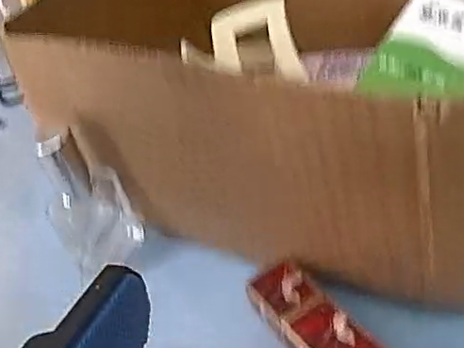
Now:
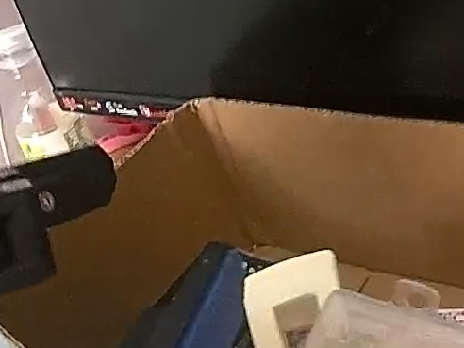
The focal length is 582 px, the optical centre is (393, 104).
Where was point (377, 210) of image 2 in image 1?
out of view
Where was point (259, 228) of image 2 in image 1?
hidden
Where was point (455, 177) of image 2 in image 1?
out of view
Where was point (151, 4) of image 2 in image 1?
out of view
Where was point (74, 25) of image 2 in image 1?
out of view
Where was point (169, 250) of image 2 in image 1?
[145, 28]
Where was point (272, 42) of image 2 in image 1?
out of view
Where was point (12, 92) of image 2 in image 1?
out of view
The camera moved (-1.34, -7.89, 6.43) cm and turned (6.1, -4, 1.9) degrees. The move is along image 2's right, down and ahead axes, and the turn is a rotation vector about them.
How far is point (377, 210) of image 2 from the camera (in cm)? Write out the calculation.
Same point in image 1: out of view, so can't triangulate
Depth ≈ 27.1 cm
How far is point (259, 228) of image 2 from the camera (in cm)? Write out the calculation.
Same point in image 1: hidden, so can't triangulate
Depth ≈ 31.9 cm
